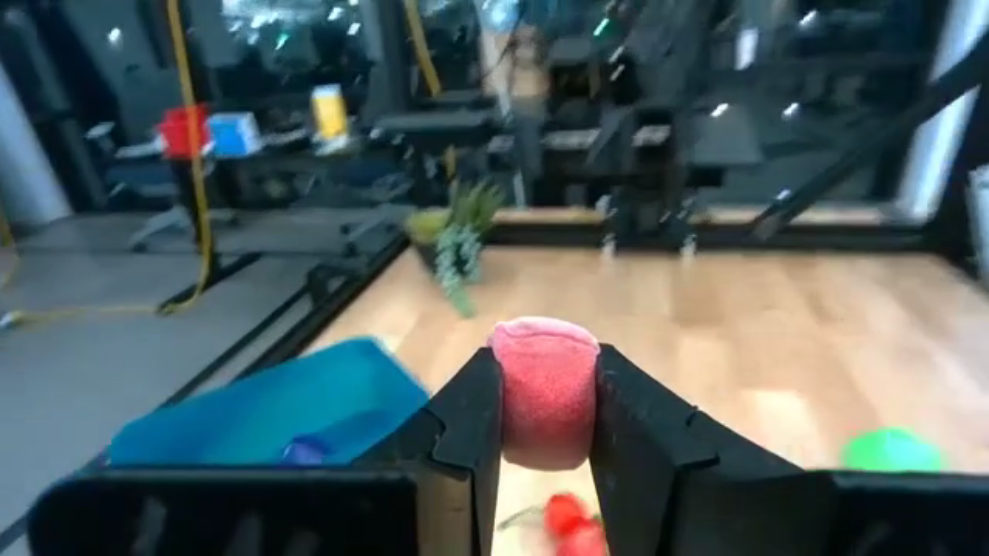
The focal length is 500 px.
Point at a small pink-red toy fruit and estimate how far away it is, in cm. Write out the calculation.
Location: (544, 388)
Edges: (543, 317), (543, 470)
Size in pixels = 470 − 317 = 153 px
Actual size ≈ 2.9 cm
Depth = focal length × actual size / size in pixels = 500 × 2.9 / 153 = 9.5 cm
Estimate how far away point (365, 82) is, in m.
3.155
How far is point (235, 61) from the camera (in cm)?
322.8
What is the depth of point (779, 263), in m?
0.632
